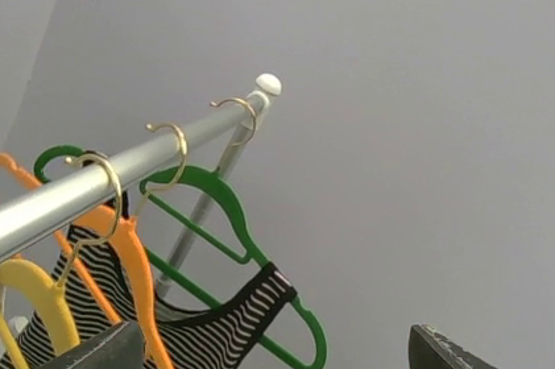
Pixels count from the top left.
Query: Which direction, left or right, aligns the end effector with the gold hook at [98, 157]?
Result: Left.
Query: 7 cm forward along the gripper axis — would that still leave it short of the gold hook at [98, 157]?
Result: Yes.
